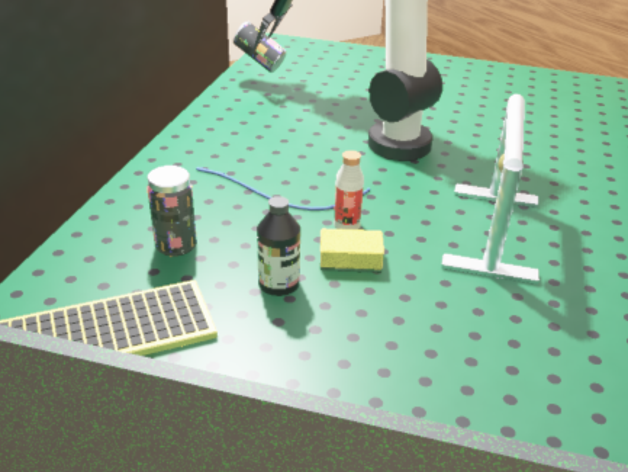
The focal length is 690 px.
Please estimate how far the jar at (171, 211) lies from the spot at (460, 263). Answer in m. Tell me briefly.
Just about 0.482 m.
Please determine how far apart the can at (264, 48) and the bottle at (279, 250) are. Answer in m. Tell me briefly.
Roughly 0.818 m.
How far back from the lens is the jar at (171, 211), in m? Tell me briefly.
The jar at (171, 211) sits about 1.115 m away.
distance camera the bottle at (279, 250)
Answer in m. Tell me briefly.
1.041 m.
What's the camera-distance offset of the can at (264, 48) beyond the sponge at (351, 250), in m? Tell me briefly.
I'd say 0.576 m.
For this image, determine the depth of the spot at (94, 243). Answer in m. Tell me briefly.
1.196 m, roughly.
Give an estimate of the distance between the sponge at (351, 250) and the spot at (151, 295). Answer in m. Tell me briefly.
That's roughly 0.325 m.
